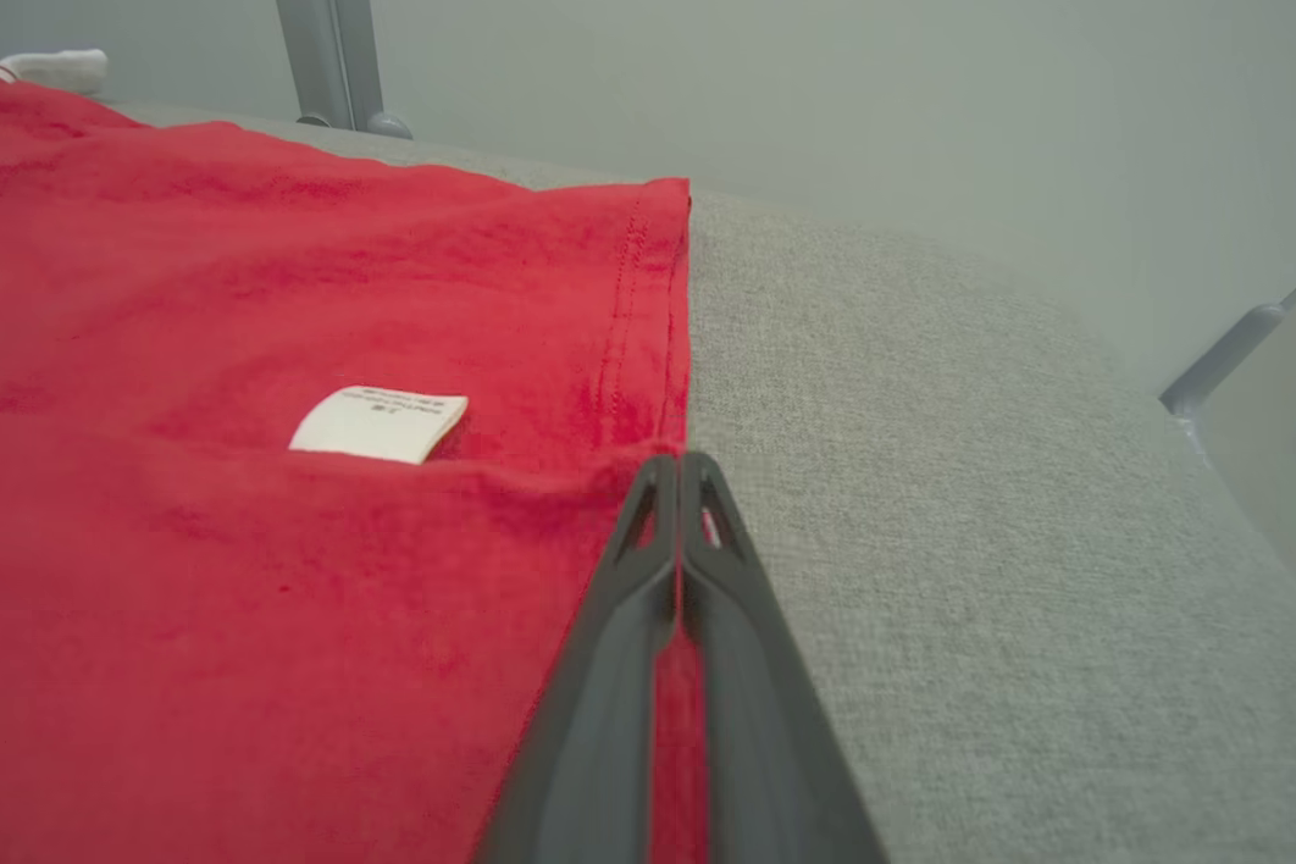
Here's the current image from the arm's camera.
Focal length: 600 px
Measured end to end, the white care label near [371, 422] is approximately 3.1 cm.
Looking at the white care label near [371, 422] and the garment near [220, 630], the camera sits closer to the garment.
